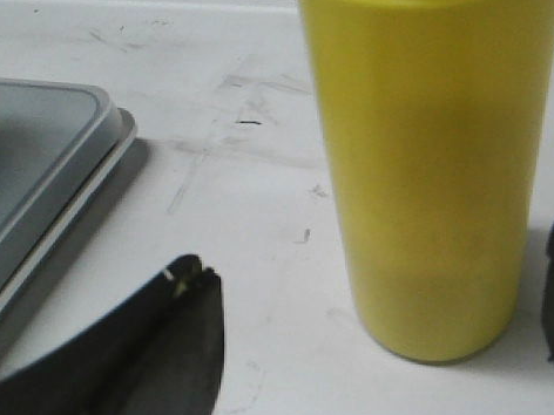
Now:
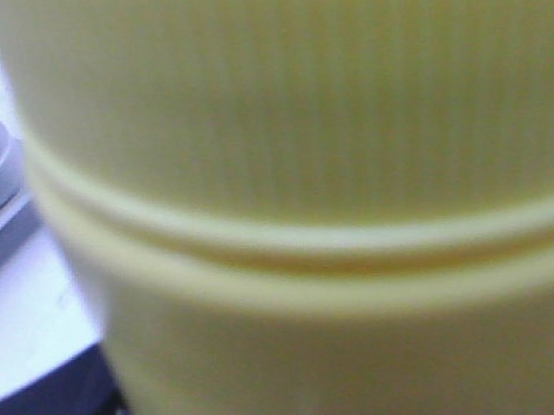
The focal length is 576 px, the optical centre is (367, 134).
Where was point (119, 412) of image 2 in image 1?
on the gripper
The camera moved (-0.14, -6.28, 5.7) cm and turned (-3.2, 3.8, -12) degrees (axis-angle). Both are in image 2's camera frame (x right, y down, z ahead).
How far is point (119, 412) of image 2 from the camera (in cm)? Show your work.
Same point in image 1: it moves with the camera, so can't triangulate
Depth ~ 6.3 cm
